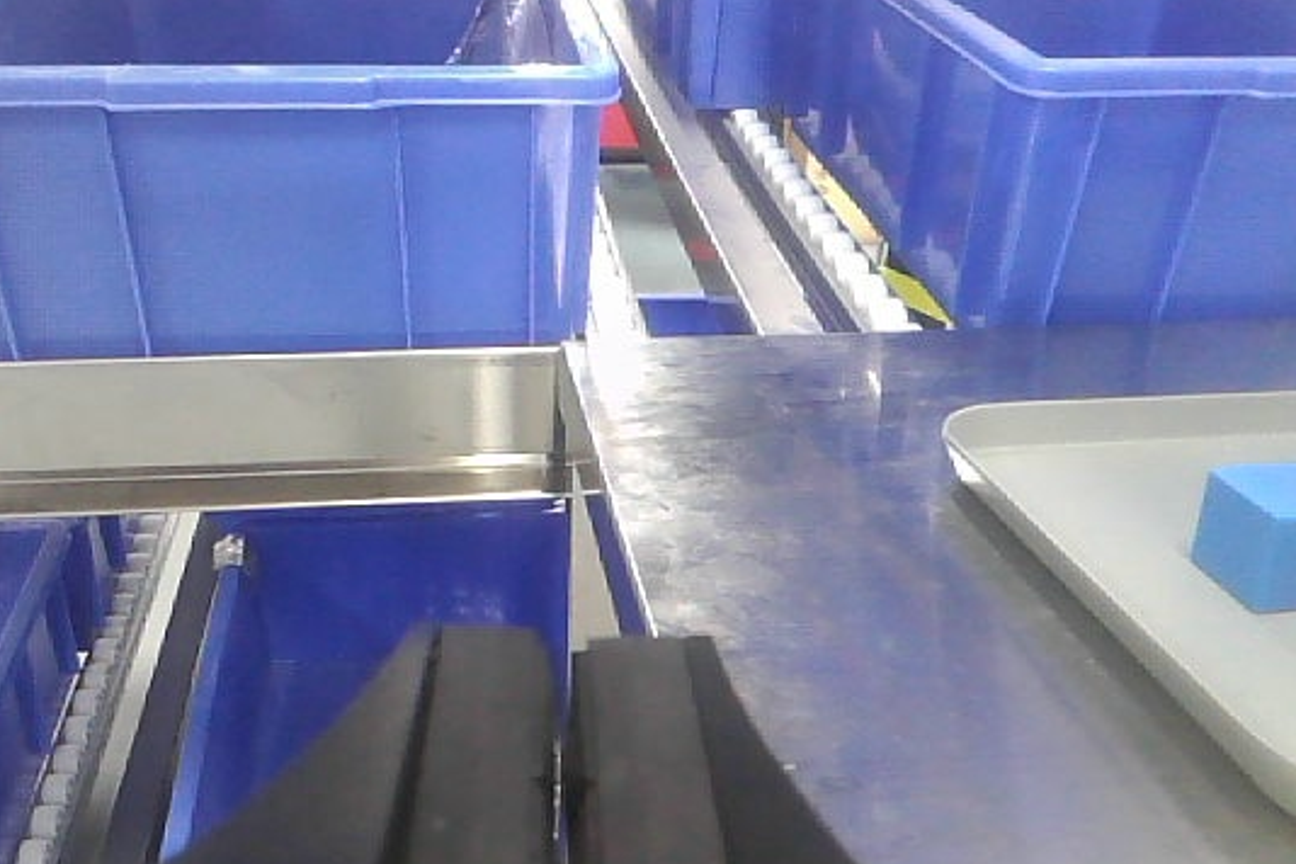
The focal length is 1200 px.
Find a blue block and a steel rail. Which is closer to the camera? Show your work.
Blue block: at (1270, 537), depth ≈ 36.9 cm
Steel rail: at (175, 421), depth ≈ 63.8 cm
Depths: 36.9 < 63.8
Closer: blue block
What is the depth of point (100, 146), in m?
0.566
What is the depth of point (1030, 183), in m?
0.612
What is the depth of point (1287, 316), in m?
0.658
